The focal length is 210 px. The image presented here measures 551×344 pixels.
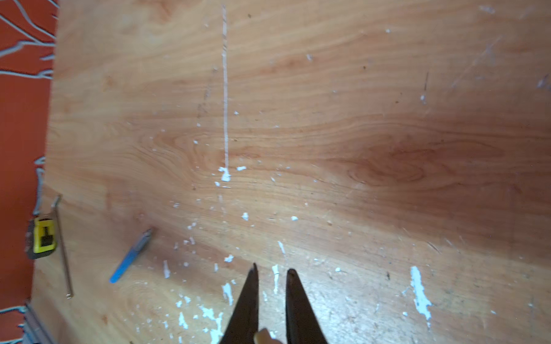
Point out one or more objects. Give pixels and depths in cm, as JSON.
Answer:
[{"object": "metal wrench", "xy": [63, 249], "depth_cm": 40.3}, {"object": "blue pen", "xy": [130, 258], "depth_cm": 27.6}, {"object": "beige pen cap", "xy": [265, 339], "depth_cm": 7.5}, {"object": "yellow tape measure", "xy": [43, 236], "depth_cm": 40.3}]

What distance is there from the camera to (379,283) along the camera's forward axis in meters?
0.143

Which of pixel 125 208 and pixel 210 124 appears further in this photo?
pixel 125 208

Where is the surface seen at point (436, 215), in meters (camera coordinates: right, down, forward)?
(0.099, 0.025, 0.129)

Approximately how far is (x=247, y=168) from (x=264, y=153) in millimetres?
23

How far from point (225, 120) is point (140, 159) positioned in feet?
0.517

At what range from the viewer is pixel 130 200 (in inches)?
11.61

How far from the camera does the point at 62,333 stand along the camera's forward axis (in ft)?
1.285

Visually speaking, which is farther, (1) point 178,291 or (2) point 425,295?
(1) point 178,291

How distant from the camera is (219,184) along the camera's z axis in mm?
215

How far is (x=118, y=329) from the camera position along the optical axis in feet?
0.981

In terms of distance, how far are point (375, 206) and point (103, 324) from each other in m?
0.424

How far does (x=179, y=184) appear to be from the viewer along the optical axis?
24.5 centimetres

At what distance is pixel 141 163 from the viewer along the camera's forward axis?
28.5cm

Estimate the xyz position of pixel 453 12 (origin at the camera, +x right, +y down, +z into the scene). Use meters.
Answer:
(0.110, -0.093, 0.125)

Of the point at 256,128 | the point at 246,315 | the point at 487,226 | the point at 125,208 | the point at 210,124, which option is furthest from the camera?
the point at 125,208

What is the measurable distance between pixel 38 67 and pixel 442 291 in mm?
826

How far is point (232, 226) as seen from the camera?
205 mm
